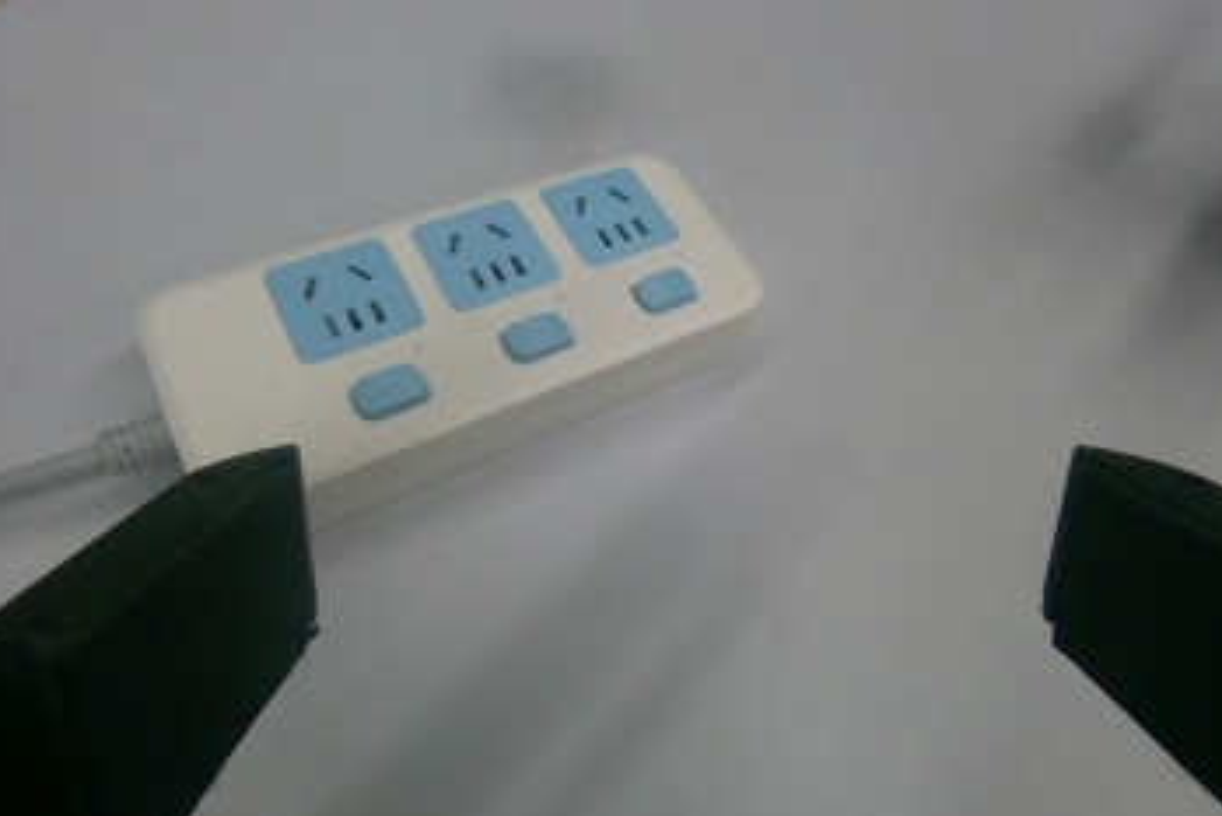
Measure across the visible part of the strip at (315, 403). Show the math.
True size: about 7.2 cm
Edge pixels: (270, 260), (349, 511)
Apparent size = sqrt((349 - 270)^2 + (511 - 260)^2) = 263 px
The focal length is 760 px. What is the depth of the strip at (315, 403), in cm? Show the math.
Distance from the camera = focal length * true size / apparent size = 760 * 7.2 / 263 = 20.8 cm
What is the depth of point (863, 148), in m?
0.320
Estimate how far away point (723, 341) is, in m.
0.238
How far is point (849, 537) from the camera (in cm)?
22.9
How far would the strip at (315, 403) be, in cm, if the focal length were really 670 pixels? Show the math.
Distance from the camera = focal length * true size / apparent size = 670 * 7.2 / 263 = 18.3 cm
